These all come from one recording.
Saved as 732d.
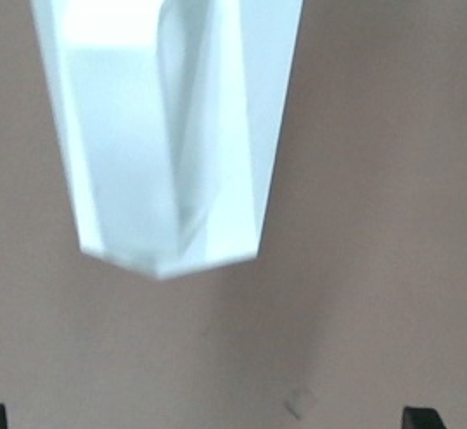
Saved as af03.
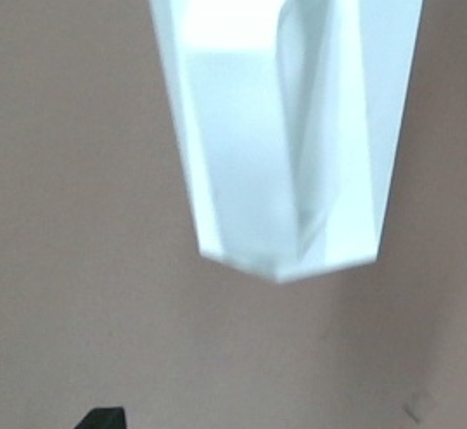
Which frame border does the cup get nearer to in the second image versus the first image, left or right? right
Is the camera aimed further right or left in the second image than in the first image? left
